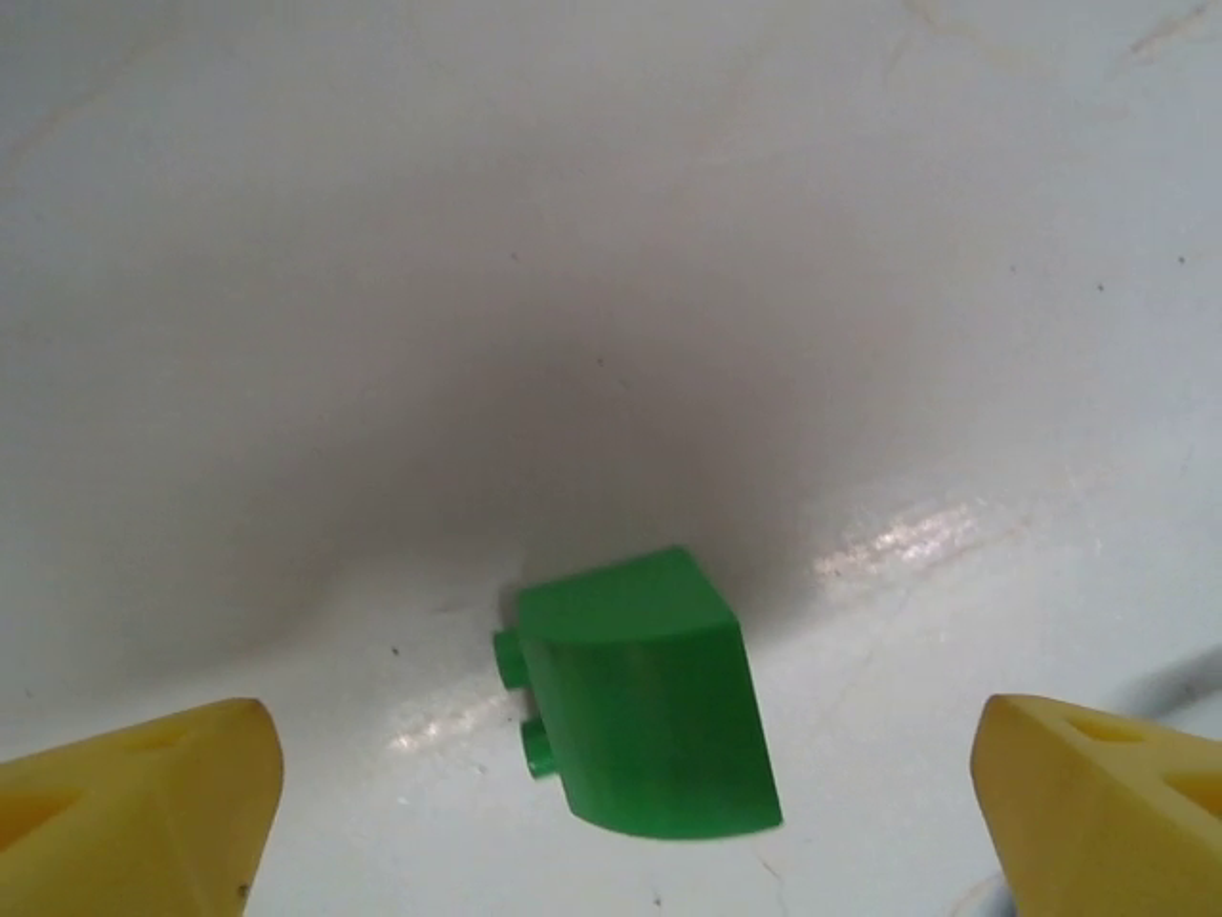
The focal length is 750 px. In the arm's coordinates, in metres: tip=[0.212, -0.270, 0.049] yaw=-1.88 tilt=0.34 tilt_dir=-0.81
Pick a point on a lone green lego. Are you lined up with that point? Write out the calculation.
Lone green lego: at (648, 698)
Going straight down, the gripper lands at: (617, 717)
Offset right in the picture ≈ 0.004 m
Offset up in the picture ≈ 0.002 m
Picture right, in the arm's axes = (cos(yaw), sin(yaw)) = (cos(-1.88), sin(-1.88)) = (-0.304, -0.953)
Picture up, in the arm's axes = (-sin(yaw), cos(yaw)) = (0.953, -0.304)
Move = offset right × picture right + offset up × picture up = 0.004 × (-0.304, -0.953) + 0.002 × (0.953, -0.304) = (0.001, -0.004) m
Target = tip + move = (0.212, -0.270) + (0.001, -0.004) = (0.213, -0.274) m
Distance to move = √(0.001² + (-0.004)²) = 0.004 m
Lined up (within 0.02 m)? 0.004 < 0.02, so yes
